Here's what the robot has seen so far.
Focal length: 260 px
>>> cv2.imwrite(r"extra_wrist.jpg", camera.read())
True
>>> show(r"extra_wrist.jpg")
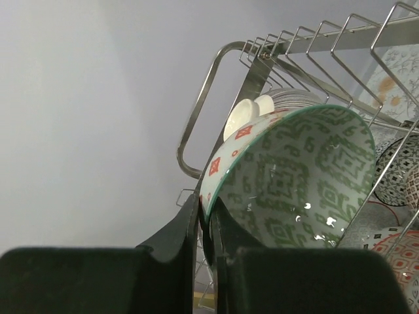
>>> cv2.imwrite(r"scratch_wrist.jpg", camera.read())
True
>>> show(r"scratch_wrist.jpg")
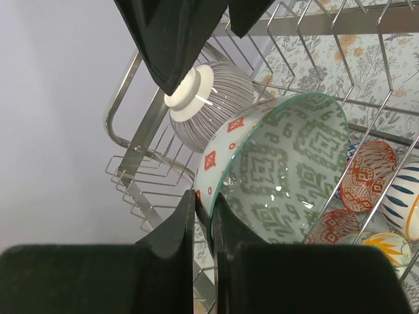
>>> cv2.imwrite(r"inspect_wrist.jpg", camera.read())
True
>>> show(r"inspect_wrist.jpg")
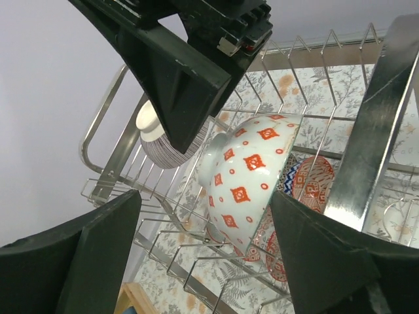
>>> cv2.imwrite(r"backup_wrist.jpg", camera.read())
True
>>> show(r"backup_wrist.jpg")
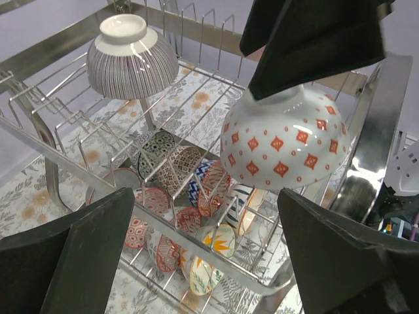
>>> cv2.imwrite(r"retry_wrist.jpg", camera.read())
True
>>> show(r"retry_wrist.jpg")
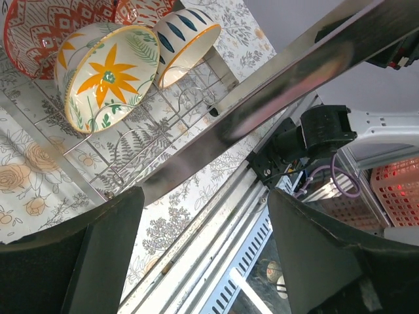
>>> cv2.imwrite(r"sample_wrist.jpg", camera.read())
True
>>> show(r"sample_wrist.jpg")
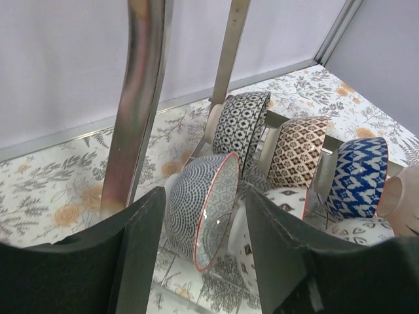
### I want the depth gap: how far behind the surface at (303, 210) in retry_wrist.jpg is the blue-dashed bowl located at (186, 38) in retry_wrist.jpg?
18.1 cm

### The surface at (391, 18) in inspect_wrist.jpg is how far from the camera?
59.9 cm

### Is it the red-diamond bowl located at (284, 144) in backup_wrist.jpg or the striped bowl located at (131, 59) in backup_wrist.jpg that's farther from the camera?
The striped bowl

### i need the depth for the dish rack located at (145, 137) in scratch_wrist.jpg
38.9 cm

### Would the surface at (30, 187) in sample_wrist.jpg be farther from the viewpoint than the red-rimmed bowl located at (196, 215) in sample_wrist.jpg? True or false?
True

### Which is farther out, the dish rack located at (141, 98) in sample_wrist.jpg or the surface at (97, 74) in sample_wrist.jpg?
The surface at (97, 74) in sample_wrist.jpg

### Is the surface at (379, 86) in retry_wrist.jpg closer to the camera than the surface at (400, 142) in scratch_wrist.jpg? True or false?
False

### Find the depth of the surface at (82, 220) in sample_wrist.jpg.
30.9 cm

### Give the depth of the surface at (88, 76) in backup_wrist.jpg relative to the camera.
29.4 cm

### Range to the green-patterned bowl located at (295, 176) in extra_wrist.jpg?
18.1 cm

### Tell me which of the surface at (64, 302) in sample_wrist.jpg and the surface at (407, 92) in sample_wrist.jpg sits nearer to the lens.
The surface at (64, 302) in sample_wrist.jpg

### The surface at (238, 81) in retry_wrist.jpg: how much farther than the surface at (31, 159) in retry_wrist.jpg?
26.1 cm

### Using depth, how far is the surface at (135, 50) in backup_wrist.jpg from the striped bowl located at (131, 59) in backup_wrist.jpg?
1.0 cm

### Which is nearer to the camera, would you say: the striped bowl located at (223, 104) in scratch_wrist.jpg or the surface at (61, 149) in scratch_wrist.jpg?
The striped bowl located at (223, 104) in scratch_wrist.jpg

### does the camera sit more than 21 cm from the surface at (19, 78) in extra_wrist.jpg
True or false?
True

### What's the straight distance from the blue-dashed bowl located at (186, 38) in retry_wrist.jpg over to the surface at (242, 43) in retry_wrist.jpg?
34.8 cm

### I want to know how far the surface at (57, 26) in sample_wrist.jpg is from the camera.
29.1 cm

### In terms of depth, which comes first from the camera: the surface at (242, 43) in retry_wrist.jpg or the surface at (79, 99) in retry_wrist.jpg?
The surface at (79, 99) in retry_wrist.jpg

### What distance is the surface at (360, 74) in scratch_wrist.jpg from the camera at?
55.0 cm

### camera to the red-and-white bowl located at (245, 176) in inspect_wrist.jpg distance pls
15.7 cm

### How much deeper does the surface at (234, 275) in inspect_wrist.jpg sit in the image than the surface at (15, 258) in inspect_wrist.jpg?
54.3 cm

